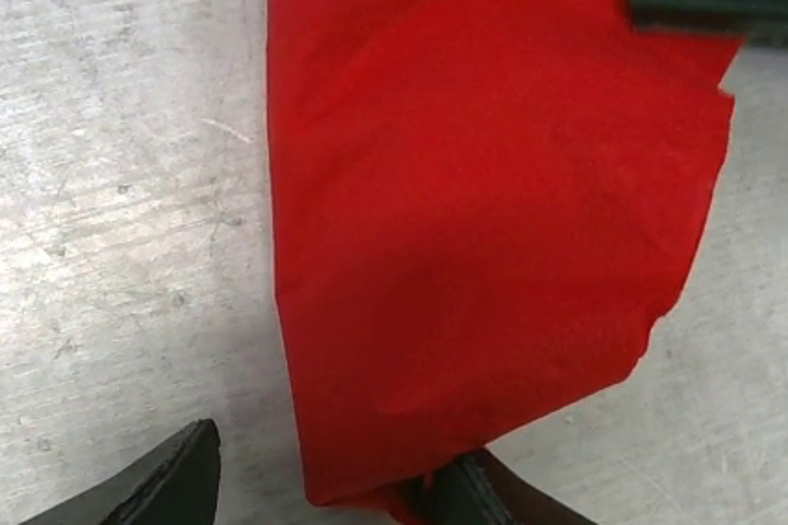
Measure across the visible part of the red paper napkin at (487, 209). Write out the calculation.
Physical span ≈ 9.3 cm
Edge pixels: (275, 209), (707, 209)
Span in the image = 707 - 275 = 432 px
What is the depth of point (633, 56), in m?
0.154
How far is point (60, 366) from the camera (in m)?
0.147
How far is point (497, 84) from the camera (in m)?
0.143
